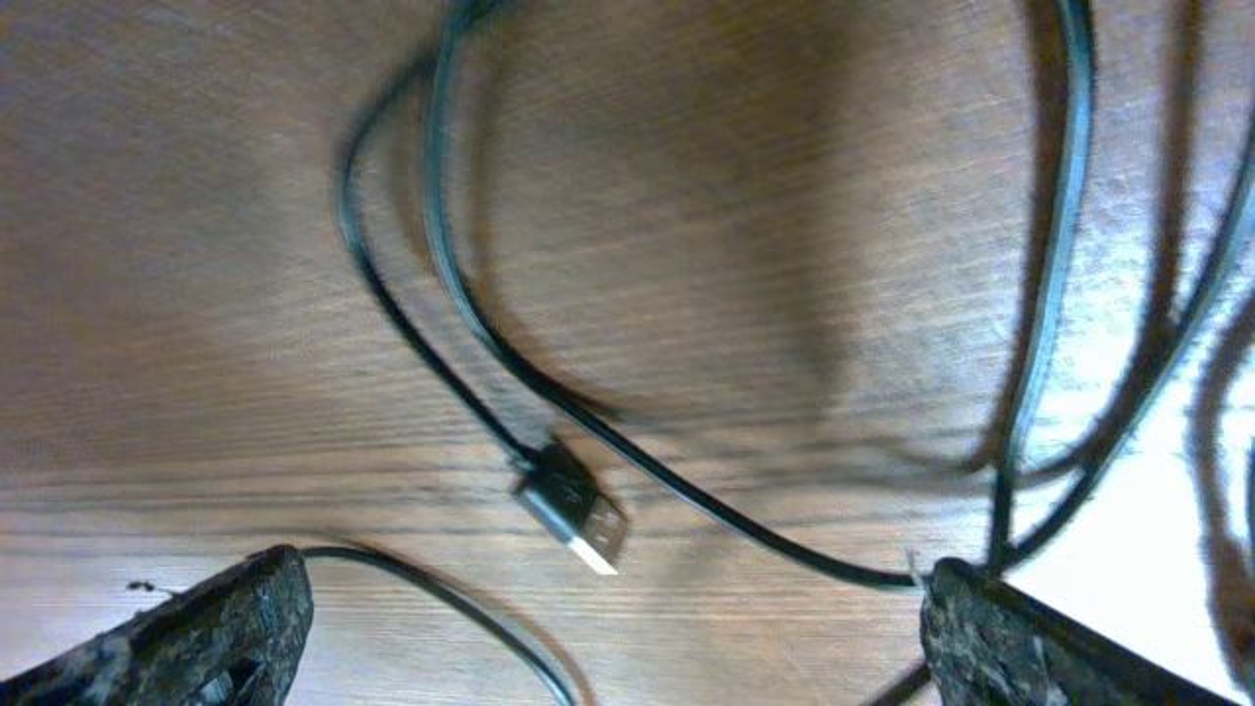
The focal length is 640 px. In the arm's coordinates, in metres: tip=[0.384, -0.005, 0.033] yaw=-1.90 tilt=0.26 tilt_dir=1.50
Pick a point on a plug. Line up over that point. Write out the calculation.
Plug: pixel (559, 493)
Spot straight below the gripper: (671, 433)
Error right in the image ≈ -0.022 m
Error up in the image ≈ -0.014 m
Image right, in the arm's axes = (cos(yaw), sin(yaw)) = (cos(-1.90), sin(-1.90)) = (-0.323, -0.946)
Image up, in the arm's axes = (-sin(yaw), cos(yaw)) = (0.946, -0.323)
Move = error right * image right + error up * image up = -0.022 * (-0.323, -0.946) + (-0.014) * (0.946, -0.323) = (-0.006, 0.025) m
Goal = tip + move = (0.384, -0.005) + (-0.006, 0.025) = (0.378, 0.020) m
Length of the move = sqrt((-0.006)^2 + 0.025^2) = 0.026 m
Lined up before the move (within 0.02 m)? 0.026 >= 0.02, so no
